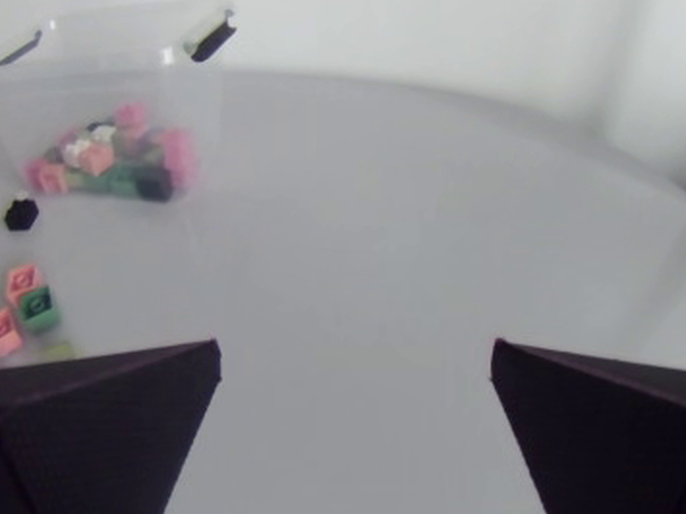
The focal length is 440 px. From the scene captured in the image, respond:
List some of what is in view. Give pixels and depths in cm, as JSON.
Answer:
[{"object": "container", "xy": [111, 97], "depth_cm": 33.8}]

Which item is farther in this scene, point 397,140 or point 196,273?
point 397,140

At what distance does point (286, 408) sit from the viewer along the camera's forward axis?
0.961ft

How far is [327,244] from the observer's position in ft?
1.344

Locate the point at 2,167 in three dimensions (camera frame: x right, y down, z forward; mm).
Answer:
(-494, -123, 486)

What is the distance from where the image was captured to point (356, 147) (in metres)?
0.535

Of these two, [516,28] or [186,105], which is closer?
[186,105]

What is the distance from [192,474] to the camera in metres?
0.251

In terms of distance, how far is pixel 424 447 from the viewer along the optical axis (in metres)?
0.275

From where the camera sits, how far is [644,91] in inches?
24.47

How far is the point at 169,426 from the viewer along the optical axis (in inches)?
3.07

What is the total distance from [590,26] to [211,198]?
0.639m

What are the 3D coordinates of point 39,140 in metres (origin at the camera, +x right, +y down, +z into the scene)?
(-0.330, -0.122, 0.382)

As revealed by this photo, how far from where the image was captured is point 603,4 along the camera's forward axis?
0.533 meters

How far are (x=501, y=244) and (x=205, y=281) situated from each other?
11.23 inches

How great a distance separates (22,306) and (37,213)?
0.161 m

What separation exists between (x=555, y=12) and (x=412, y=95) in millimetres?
281

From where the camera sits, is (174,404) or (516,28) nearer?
(174,404)
